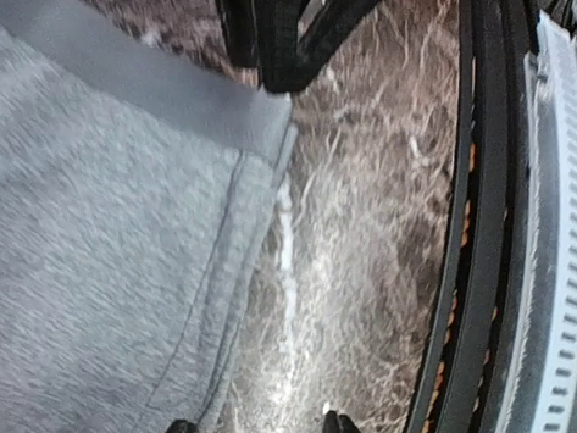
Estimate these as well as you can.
- point <132, 111> depth: 0.17 m
- Distance (point <544, 138>, point <106, 226>): 0.26 m
- camera range to point <425, 404>: 0.18 m
- lens-to-point <517, 56> distance: 0.26 m
- point <544, 138> distance from viewpoint: 0.24 m
- Euclidean point <132, 111>–point <425, 404>: 0.19 m
- point <517, 56> / point <171, 6> distance: 0.24 m
- point <311, 349> distance to camera: 0.17 m
